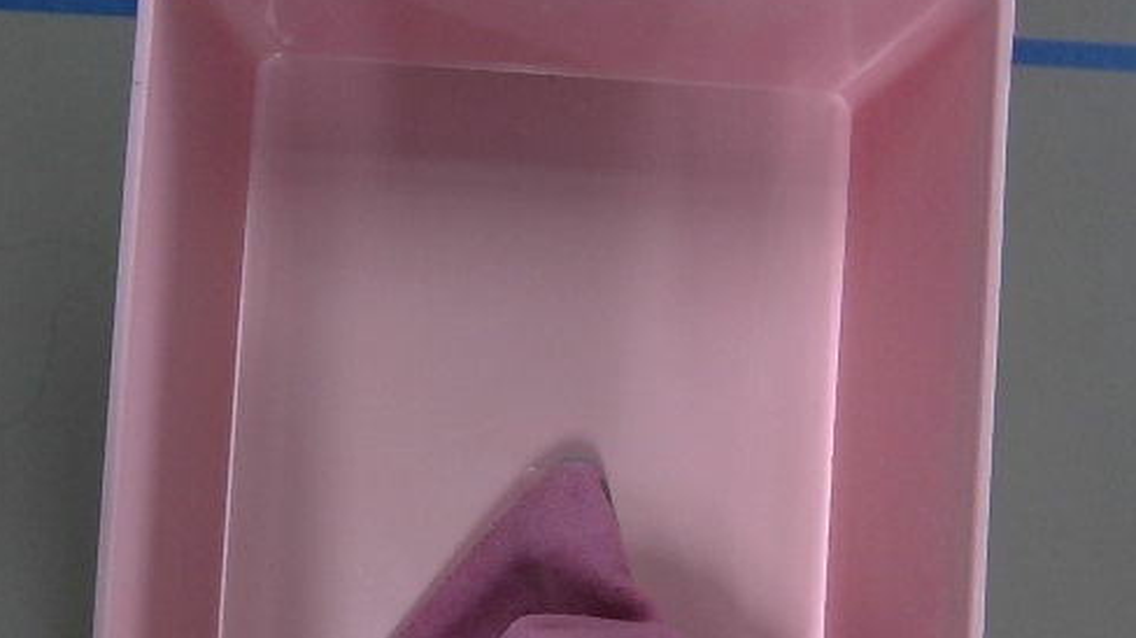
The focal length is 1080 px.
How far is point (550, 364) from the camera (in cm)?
40.1
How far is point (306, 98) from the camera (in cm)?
40.0
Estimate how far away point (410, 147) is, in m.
0.400
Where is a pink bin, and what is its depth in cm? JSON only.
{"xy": [494, 196], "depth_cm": 40.1}
